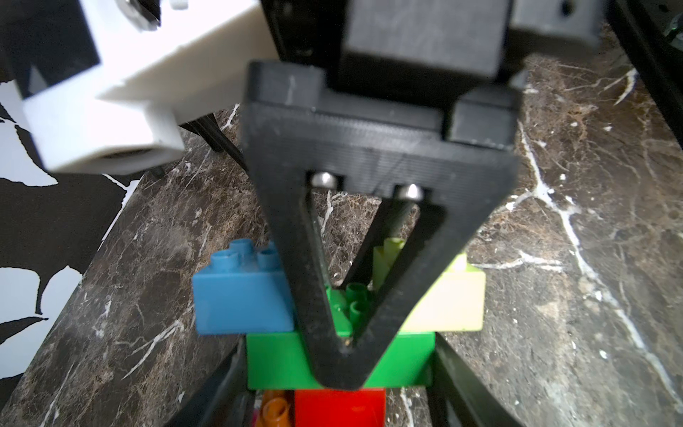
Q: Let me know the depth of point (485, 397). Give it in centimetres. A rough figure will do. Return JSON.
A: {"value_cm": 6}
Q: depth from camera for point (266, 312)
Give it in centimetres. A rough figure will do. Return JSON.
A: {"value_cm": 8}
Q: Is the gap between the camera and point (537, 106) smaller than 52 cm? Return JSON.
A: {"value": true}
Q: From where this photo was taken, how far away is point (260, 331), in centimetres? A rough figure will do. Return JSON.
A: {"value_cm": 8}
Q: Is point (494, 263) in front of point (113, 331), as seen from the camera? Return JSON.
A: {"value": true}
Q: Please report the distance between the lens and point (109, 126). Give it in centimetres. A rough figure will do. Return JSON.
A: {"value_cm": 7}
